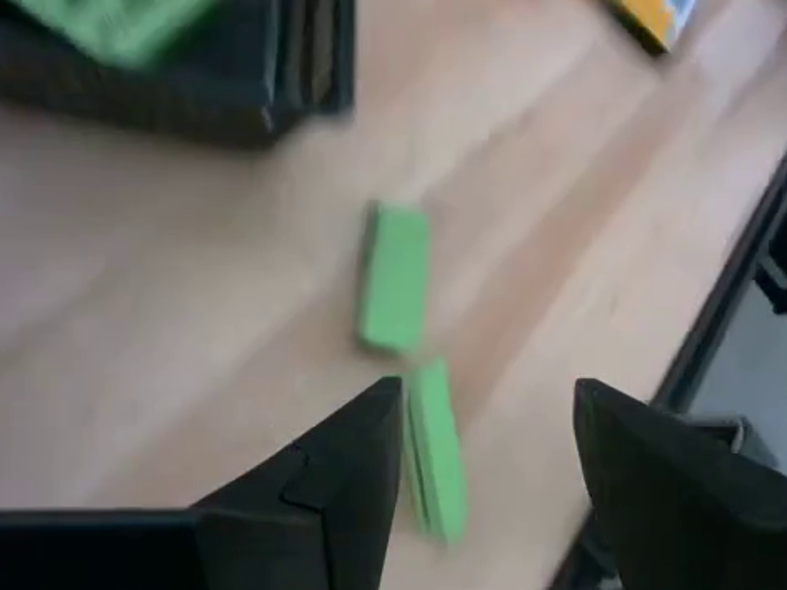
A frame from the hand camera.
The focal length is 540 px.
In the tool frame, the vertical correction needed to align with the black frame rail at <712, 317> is 0.05 m down.
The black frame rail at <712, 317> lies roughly 0.22 m from the fingertips.
